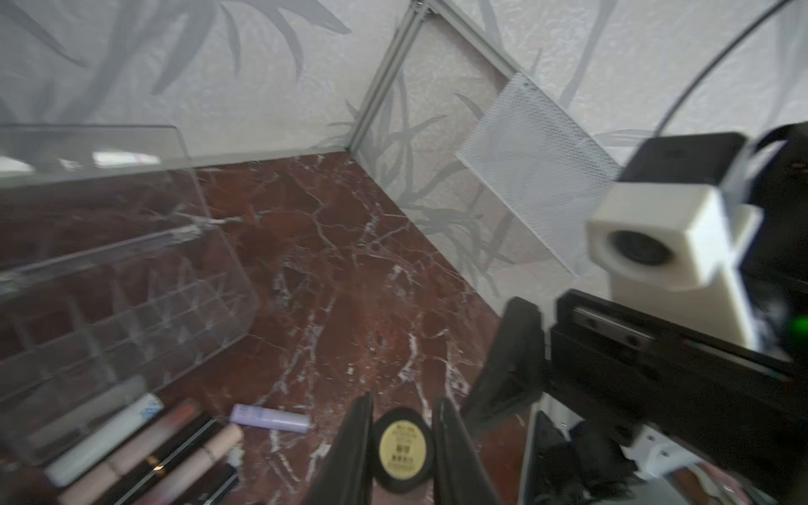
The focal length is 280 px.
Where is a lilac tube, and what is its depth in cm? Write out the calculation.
Pixel: (248, 414)
Edge pixels: (231, 413), (310, 424)
Size in the image = √((310 − 231)² + (424 − 413)²) = 80 px
Physical size ≈ 8.3 cm
Depth = focal length × physical size / size in the image = 280 × 8.3 / 80 = 29.1 cm
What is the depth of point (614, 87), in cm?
53.5
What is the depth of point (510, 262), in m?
0.739
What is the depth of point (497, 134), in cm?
55.4
